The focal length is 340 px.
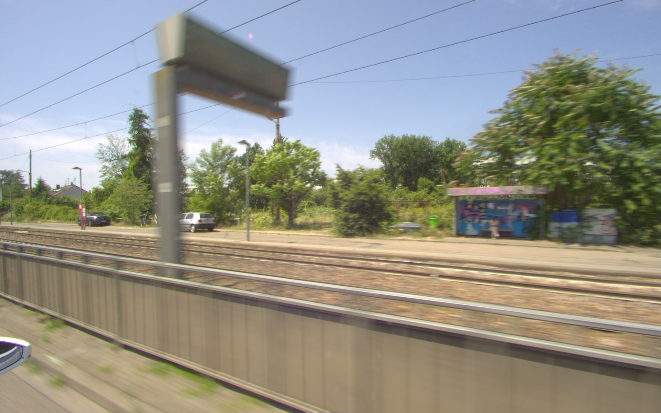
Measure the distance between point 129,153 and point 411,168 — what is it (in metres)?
47.8

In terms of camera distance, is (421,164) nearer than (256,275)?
No

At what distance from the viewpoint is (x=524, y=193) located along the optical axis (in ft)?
49.5

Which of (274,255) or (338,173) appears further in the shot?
(338,173)

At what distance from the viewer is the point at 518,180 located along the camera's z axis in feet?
53.2

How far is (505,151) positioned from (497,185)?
1.68 m

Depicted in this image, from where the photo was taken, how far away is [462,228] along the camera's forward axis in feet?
58.8

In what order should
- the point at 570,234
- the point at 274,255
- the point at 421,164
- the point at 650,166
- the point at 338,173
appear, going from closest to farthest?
1. the point at 274,255
2. the point at 650,166
3. the point at 570,234
4. the point at 338,173
5. the point at 421,164

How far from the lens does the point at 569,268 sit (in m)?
8.28

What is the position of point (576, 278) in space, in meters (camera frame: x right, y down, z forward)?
(5.58, 1.43, 7.67)

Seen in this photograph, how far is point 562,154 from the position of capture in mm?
13935

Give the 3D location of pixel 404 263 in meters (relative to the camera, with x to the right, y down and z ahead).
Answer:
(2.14, 1.41, 9.90)

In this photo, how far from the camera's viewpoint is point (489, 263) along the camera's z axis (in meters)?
9.13

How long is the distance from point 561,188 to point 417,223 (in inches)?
269

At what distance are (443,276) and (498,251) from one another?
6790mm

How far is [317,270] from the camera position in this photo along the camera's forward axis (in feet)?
29.5

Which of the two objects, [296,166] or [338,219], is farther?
[296,166]

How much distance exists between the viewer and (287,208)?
25123 mm

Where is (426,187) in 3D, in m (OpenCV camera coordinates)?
(16.01, -4.10, 56.58)

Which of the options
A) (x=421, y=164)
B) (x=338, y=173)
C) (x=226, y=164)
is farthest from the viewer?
(x=421, y=164)

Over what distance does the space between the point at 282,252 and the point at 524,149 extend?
11546mm

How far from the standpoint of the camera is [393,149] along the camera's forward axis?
6684cm

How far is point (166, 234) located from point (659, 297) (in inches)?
323
